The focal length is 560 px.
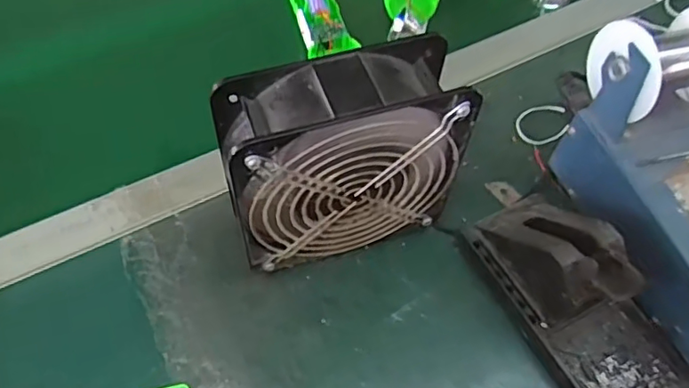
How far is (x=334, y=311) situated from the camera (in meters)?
0.396

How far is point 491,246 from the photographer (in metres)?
0.408

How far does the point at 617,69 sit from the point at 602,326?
6.82 inches

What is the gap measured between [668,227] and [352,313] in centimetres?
21.1

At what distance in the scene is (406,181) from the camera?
1.197 feet

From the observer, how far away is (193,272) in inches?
15.98

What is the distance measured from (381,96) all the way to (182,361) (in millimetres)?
217

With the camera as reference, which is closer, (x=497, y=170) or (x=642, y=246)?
(x=642, y=246)

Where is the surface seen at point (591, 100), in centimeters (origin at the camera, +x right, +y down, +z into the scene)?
(17.8, -6.8, 41.8)

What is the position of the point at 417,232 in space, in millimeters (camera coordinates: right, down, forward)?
(55, 30, 433)

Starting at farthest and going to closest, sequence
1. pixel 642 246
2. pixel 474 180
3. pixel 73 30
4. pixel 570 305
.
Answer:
pixel 73 30 → pixel 474 180 → pixel 642 246 → pixel 570 305

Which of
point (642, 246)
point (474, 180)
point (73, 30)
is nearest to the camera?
point (642, 246)

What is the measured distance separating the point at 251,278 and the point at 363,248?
8.6 cm

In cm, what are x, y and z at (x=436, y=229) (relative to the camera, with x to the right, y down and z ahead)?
(7.0, 2.7, 43.5)

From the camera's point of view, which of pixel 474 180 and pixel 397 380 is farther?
pixel 474 180

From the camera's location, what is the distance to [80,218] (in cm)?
42.8

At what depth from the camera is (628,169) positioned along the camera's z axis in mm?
389

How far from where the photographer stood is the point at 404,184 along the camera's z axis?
36.6 cm

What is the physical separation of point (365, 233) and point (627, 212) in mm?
180

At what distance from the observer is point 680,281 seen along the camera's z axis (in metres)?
0.363

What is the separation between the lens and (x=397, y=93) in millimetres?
314

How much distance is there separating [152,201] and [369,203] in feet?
0.592

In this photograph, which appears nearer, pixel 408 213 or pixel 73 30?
pixel 408 213
